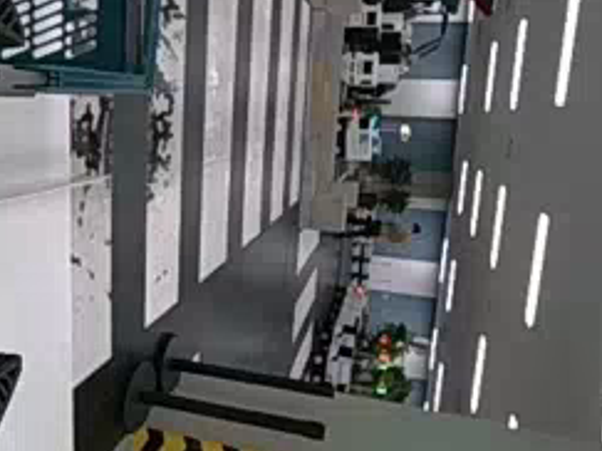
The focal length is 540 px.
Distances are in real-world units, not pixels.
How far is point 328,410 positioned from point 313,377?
653.7 centimetres

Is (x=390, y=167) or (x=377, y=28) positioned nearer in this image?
(x=377, y=28)

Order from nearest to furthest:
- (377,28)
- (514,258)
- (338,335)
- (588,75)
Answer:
1. (588,75)
2. (514,258)
3. (377,28)
4. (338,335)

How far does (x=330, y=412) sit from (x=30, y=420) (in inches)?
101.22

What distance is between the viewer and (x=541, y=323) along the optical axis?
5956mm

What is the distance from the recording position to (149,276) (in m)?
2.521

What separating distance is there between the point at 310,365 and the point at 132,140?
752.5 cm

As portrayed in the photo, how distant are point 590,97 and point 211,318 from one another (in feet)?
12.762

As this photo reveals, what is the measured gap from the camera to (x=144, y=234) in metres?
2.408

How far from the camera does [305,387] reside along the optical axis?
8.948 feet

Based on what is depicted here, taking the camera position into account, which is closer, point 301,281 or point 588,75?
point 588,75

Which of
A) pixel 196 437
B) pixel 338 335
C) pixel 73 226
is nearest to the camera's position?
pixel 73 226

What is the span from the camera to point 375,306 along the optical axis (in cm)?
1470.1

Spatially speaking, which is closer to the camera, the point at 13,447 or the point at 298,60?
the point at 13,447

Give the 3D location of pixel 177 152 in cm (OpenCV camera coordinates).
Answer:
(-63.7, -37.4, 267.9)

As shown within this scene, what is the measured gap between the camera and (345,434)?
2.733 metres

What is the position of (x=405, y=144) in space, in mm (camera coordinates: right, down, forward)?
(2545, -2042, 13938)

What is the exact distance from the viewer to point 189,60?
2.721m

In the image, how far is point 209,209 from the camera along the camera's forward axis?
128.85 inches

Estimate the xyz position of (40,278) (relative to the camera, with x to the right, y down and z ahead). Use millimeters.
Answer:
(-258, 54, 506)

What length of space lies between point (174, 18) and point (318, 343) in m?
7.999

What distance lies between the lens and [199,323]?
3332mm

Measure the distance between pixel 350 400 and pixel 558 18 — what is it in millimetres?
5197
